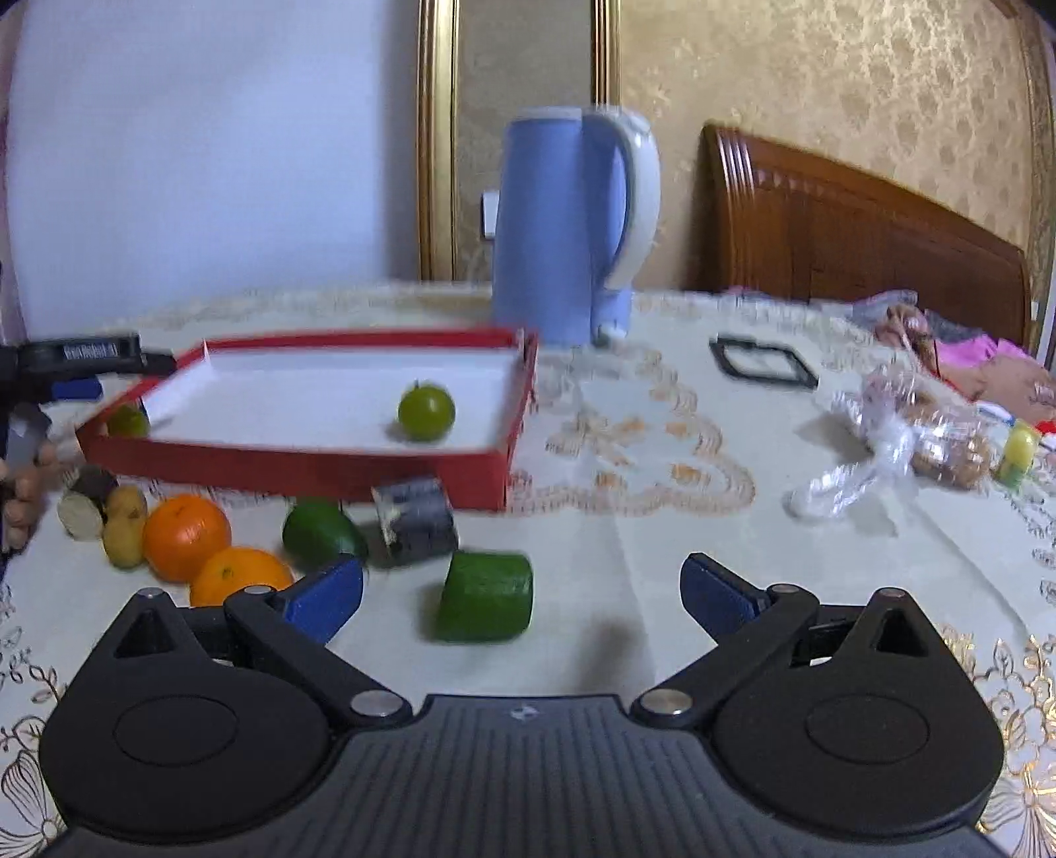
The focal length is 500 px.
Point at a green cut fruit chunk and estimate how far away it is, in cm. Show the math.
Pixel: (486, 603)
Endpoints: (441, 595), (533, 600)
Size in the image = sqrt((533 - 441)**2 + (600 - 595)**2) = 92 px
True size ~ 3.1 cm
Depth = focal length * true size / size in the image = 500 * 3.1 / 92 = 16.8 cm
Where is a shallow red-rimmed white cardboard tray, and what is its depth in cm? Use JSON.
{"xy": [295, 415], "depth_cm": 33.3}
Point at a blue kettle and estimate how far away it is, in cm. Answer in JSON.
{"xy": [581, 174], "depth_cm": 40.2}
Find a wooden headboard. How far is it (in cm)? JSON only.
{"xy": [797, 224], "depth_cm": 96.6}
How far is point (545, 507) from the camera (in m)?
0.248
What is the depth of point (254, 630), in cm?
7.0
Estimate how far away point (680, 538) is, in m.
0.225
